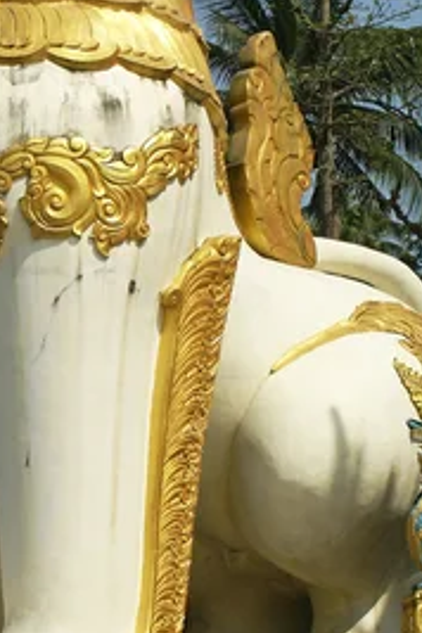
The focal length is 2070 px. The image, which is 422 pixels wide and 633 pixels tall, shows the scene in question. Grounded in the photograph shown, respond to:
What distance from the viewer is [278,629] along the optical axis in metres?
10.5

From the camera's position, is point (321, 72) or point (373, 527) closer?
point (373, 527)

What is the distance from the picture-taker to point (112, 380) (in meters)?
8.77

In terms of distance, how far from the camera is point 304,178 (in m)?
10.7

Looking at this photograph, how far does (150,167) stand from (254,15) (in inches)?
487

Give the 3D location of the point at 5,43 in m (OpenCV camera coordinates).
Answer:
(-0.88, -1.18, 8.86)

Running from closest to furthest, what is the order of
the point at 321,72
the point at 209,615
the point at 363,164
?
the point at 209,615, the point at 321,72, the point at 363,164

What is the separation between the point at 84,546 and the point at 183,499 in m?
0.66

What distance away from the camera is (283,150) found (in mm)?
10627

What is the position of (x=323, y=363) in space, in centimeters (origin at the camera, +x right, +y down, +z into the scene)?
(53, 22, 971)

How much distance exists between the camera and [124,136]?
8.92 meters

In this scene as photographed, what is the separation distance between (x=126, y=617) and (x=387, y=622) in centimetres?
174

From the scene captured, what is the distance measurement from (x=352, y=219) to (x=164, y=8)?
1627cm

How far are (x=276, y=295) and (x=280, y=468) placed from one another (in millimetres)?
944

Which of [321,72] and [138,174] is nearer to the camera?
[138,174]

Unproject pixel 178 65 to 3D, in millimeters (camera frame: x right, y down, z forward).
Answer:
(-142, -1121, 9191)

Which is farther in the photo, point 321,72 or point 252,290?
point 321,72

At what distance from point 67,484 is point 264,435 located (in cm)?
127

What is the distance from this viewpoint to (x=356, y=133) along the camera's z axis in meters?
24.1

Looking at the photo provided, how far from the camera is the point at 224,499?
979 centimetres

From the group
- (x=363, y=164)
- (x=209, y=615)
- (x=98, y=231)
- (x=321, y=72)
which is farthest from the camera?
(x=363, y=164)

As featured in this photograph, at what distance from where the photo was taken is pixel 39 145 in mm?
8736

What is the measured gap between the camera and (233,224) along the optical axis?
9.74 metres
